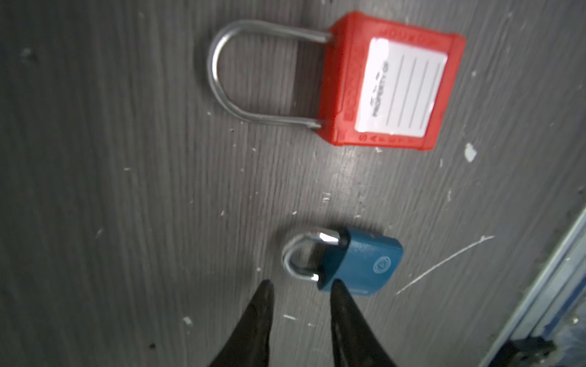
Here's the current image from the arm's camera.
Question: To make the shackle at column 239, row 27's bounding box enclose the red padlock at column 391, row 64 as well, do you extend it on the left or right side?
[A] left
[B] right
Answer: B

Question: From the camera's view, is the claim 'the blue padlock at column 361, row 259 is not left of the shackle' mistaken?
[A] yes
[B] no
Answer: B

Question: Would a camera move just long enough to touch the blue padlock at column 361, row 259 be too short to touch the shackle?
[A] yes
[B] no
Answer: B

